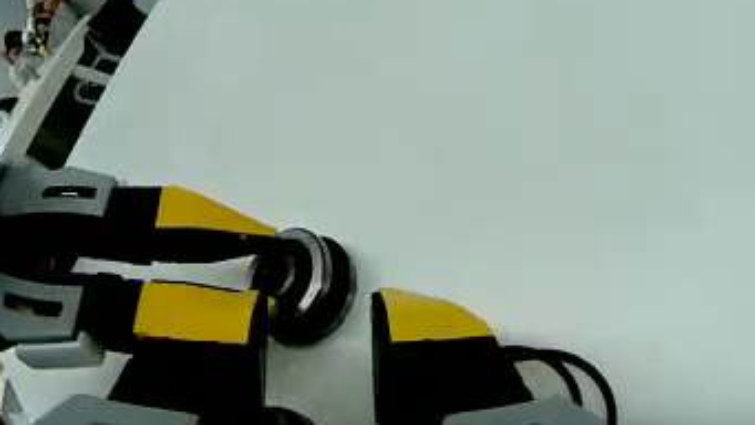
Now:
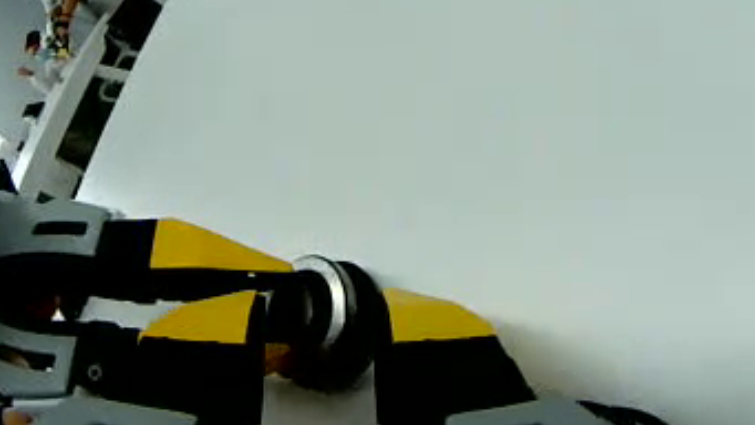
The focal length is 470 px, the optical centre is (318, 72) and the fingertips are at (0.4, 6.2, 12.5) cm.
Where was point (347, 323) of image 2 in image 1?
[323, 287]
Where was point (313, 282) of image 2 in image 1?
[296, 250]
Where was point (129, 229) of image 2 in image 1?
[136, 194]
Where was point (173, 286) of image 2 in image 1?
[172, 247]
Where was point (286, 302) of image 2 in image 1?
[271, 268]
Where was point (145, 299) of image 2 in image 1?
[142, 261]
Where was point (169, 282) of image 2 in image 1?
[169, 242]
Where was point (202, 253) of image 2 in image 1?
[202, 217]
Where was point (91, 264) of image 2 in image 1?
[99, 223]
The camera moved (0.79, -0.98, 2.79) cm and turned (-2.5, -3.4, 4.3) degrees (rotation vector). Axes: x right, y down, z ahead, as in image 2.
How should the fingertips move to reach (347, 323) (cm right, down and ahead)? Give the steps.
In image 1: (323, 287)
Lens distortion: too large to triangulate
Depth ≈ 12.0 cm
Right of the camera ≈ 0.8 cm
Down from the camera ≈ 7.2 cm
Offset = (right, down, depth) − fingertips = (0.8, 7.2, 12.0) − (0.4, 6.2, 12.5) = (0.4, 1.0, -0.5) cm
Would closing now pinch that exact spot? yes
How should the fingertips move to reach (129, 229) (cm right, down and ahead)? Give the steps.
In image 1: (136, 194)
Lens distortion: significant, but it mostly cancels in the depth
Without the rotation = (136, 194) rotated by (2.5, 3.4, -4.3) degrees = (178, 182)
Disparity in x = 178 − 129 = 49 px
Pixels from centre = 178 − 318 = -140 px
Depth = (focal length × move right − pixels from centre × move ahead) ÷ disparity = (470 × 0.79 − (-140) × 2.79) ÷ 49 = (371.3 − (-390.6)) ÷ 49 = 761.9 ÷ 49 = 15.5 cm
Right of the camera ≈ -6.9 cm
Down from the camera ≈ 5.7 cm
Offset = (right, down, depth) − fingertips = (-6.9, 5.7, 15.5) − (0.4, 6.2, 12.5) = (-7.3, -0.5, 3.0) cm
Would closing now pinch that exact spot? no
